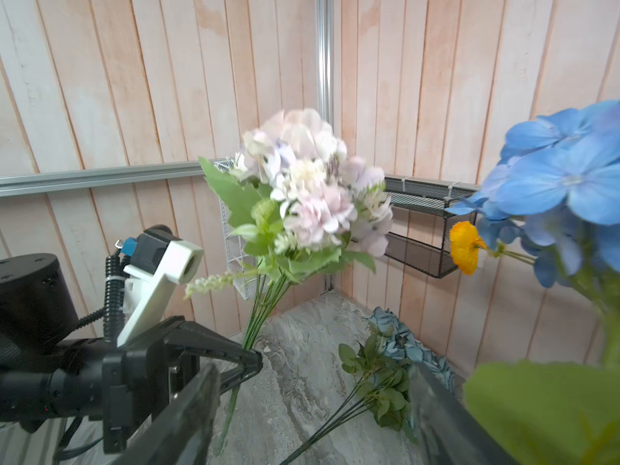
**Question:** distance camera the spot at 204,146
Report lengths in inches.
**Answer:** Its depth is about 24.8 inches.

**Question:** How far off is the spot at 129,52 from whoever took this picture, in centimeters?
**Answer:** That's 51.4 centimeters.

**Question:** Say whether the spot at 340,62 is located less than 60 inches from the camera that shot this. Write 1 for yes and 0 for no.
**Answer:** 1

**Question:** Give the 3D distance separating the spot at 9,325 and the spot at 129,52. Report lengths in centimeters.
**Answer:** 53.7 centimeters or so.

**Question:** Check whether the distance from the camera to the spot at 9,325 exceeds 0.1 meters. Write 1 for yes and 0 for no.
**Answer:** 1

